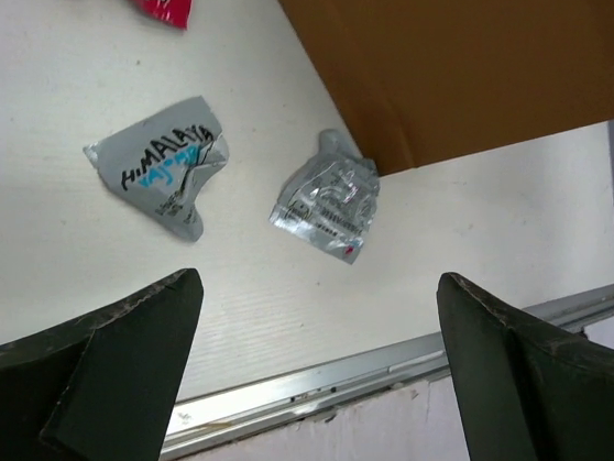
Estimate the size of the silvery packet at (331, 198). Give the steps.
Physical span ≈ 8.8 cm
Opposite edges: (309, 243), (355, 154)
Span in the image = sqrt((355 - 309)^2 + (243 - 154)^2) = 100 px
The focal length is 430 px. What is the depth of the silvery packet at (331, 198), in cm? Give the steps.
Distance from the camera = focal length * physical span / span in the image = 430 * 8.8 / 100 = 37.8 cm
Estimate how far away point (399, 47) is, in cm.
30.9
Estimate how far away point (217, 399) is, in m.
0.328
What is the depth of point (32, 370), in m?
0.068
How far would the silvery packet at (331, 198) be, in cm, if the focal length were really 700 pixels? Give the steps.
Distance from the camera = focal length * physical span / span in the image = 700 * 8.8 / 100 = 61.6 cm
